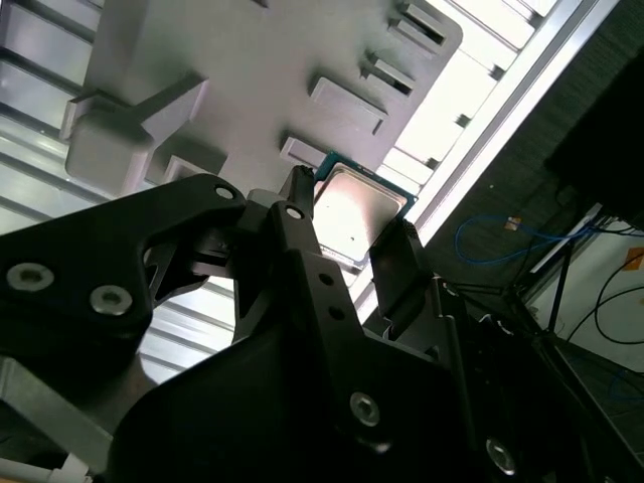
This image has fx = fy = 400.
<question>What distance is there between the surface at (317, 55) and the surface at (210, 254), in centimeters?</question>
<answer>Approximately 21.4cm.</answer>
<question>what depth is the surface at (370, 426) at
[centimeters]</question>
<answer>Close to 6.1cm.</answer>
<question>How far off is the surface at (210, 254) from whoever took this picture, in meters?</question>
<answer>0.106m from the camera.</answer>
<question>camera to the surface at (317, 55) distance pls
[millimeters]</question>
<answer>The surface at (317, 55) sits about 273mm away.</answer>
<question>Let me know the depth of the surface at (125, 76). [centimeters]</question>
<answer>27.7cm.</answer>
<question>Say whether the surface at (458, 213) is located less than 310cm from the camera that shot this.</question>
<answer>yes</answer>
